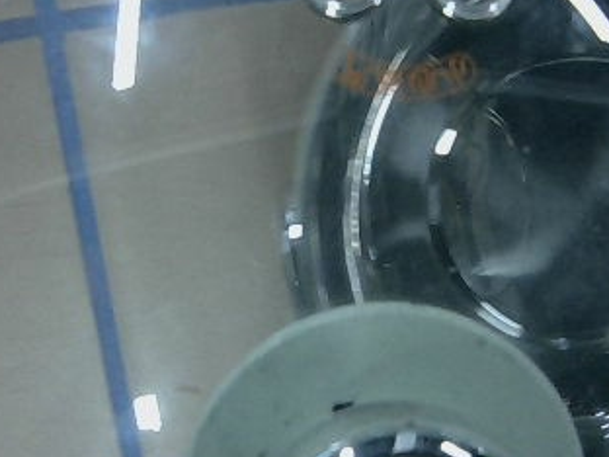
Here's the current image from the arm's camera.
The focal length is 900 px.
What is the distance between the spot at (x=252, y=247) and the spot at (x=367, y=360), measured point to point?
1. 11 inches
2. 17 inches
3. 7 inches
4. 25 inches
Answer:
1
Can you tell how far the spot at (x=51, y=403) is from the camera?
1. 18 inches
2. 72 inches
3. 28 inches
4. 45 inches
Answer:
1
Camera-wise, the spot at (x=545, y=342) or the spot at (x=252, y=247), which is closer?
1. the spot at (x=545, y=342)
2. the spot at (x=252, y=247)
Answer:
1
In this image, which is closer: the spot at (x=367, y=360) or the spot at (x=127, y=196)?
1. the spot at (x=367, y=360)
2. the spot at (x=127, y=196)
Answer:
1
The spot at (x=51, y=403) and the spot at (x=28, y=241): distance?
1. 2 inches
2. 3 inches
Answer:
2
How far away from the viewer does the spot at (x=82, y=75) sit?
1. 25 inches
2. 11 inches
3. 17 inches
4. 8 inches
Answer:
3
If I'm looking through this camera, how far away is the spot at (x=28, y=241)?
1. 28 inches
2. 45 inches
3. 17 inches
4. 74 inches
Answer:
3
